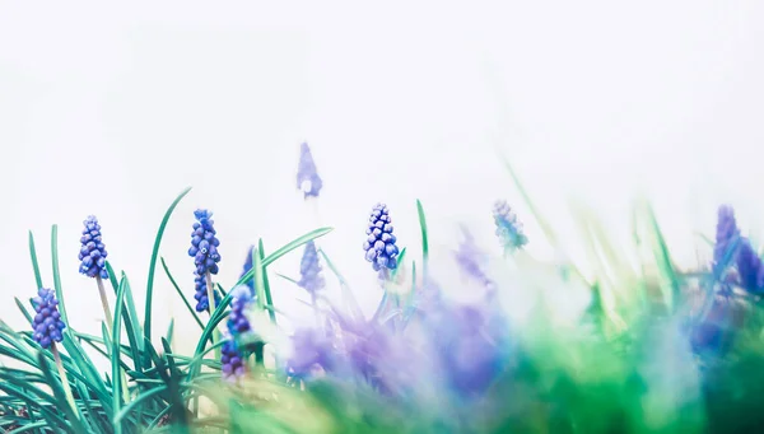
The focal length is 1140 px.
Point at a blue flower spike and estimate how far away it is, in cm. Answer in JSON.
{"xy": [204, 259], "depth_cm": 67.5}
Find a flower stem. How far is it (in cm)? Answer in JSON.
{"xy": [212, 311], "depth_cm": 68.9}
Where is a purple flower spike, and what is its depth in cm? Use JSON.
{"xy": [725, 238], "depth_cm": 59.8}
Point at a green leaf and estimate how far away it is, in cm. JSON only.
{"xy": [154, 267], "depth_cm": 71.4}
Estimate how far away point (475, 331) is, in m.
0.504
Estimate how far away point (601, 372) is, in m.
0.468
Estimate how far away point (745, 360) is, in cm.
46.5
